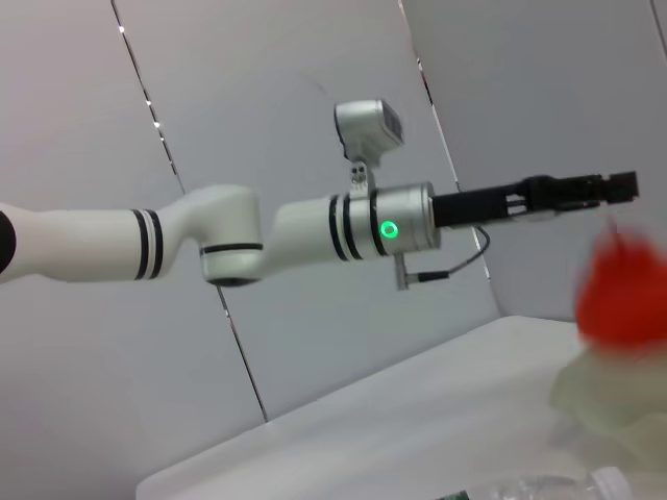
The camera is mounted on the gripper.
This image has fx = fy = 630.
**Question:** I'd like the distance from the camera to the spot at (538, 198). Roughly is fine. Answer in a sentence.
**Answer:** The spot at (538, 198) sits about 20 inches away.

**Question:** Could you check if the spot at (332, 478) is closer to the camera than 20 inches? Return a boolean.
**Answer:** False

**Question:** Quick one: depth of the spot at (611, 172)? Roughly is fine. Tell me briefly.
**Answer:** About 28 inches from the camera.

**Question:** If you measured straight from the spot at (41, 425) to the spot at (231, 357) with a ruler, what would you get? Roughly is fine. Tell me briefly.
**Answer:** Close to 10 inches.

**Question:** How far does the spot at (231, 357) lie from the point of view of this shot? Roughly is fine. Tell me briefly.
**Answer:** Around 35 inches.

